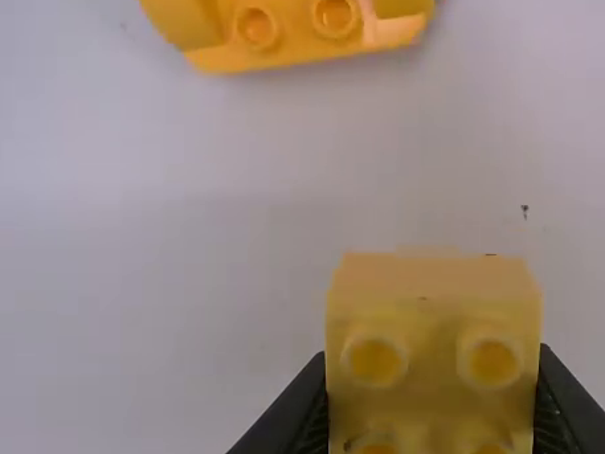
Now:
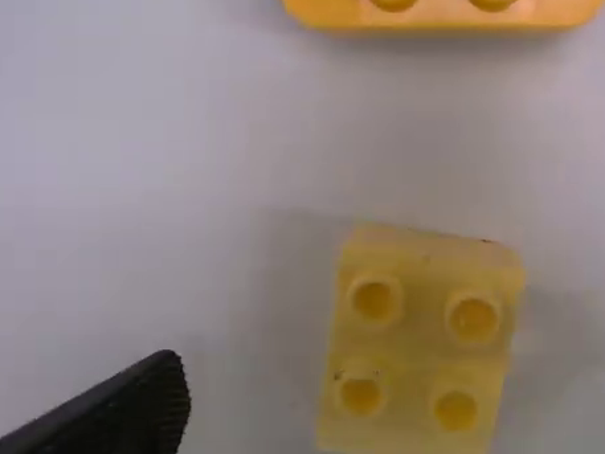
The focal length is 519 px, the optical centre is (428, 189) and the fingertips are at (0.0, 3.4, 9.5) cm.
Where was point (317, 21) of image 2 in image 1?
[216, 70]
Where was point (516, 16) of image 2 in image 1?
[360, 43]
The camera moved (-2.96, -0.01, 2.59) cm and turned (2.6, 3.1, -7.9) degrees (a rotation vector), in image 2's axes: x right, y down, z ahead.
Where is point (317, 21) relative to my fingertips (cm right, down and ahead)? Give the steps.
In image 1: (216, 70)
Lens distortion: small
Without the rotation = (216, 70) rotated by (-2.6, -3.1, 7.9) degrees = (202, 62)
Parallax in x = 202 - 317 = -115 px
Pixels from centre = 202 - 428 = -226 px
Depth = (focal length * move right - pixels from centre * move ahead) / parallax = (519 * (-2.96) - (-226) * 2.59) / (-115) = (-1536.24 - (-585.34)) / (-115) = -950.9 / (-115) = 8.3 cm
Right of the camera = (x - centre x) * depth / focal length = (317 - 428) * 8.3 / 519 = -1.8 cm
Down from the camera = (y - centre y) * depth / focal length = (21 - 189) * 8.3 / 519 = -2.7 cm
From the fingertips = (right, down, depth) - fingertips = (-1.8, -2.7, 8.3) - (0.0, 3.4, 9.5) = (-1.8, -6.1, -1.2) cm
Is that point where the fingertips would close? no
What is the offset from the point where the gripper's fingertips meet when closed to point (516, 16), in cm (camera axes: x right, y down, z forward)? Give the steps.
In image 1: (360, 43)
Lens distortion: small
Without the rotation = (360, 43) rotated by (-2.6, -3.1, 7.9) degrees = (351, 57)
Parallax in x = 351 - 516 = -165 px
Pixels from centre = 351 - 428 = -77 px
Depth = (focal length * move right - pixels from centre * move ahead) / parallax = (519 * (-2.96) - (-77) * 2.59) / (-165) = (-1536.24 - (-199.43)) / (-165) = -1336.81 / (-165) = 8.1 cm
Right of the camera = (x - centre x) * depth / focal length = (516 - 428) * 8.1 / 519 = 1.4 cm
Down from the camera = (y - centre y) * depth / focal length = (16 - 189) * 8.1 / 519 = -2.7 cm
From the fingertips = (right, down, depth) - fingertips = (1.4, -2.7, 8.1) - (0.0, 3.4, 9.5) = (1.4, -6.1, -1.4) cm
Is that point where the fingertips would close? no
